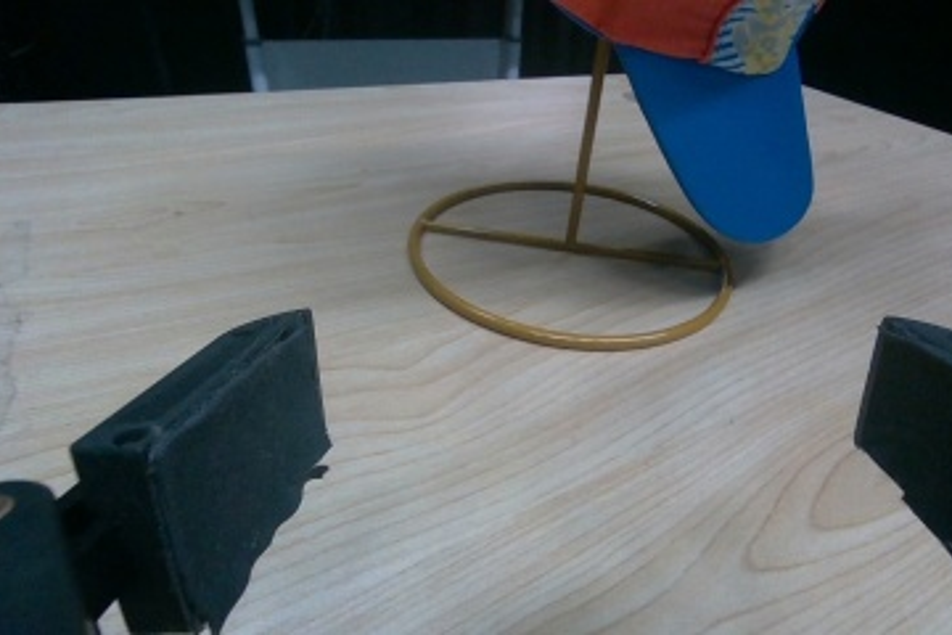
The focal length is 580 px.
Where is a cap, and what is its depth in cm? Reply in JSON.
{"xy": [707, 48], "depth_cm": 20.6}
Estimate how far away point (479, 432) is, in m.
0.19
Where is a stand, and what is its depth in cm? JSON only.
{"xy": [712, 263], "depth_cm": 28.9}
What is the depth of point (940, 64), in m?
1.25
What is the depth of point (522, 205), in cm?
33.1
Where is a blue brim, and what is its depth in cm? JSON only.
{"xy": [725, 117], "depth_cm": 22.5}
